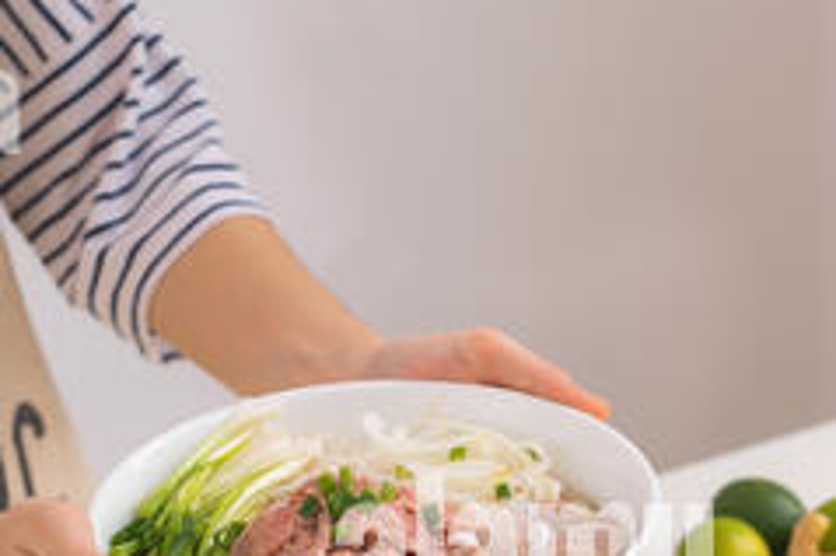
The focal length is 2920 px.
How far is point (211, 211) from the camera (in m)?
1.563
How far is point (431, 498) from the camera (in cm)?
123.4
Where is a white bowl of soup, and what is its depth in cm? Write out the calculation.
Position in the image: (386, 543)
Opposite edges: (99, 543), (645, 536)
Span in the image = √((645 - 99)² + (543 - 536)²) = 546 px
Physical span ≈ 22.6 cm
Depth = focal length × physical span / span in the image = 2920 × 22.6 / 546 = 120.9 cm
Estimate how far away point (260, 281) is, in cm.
153.4
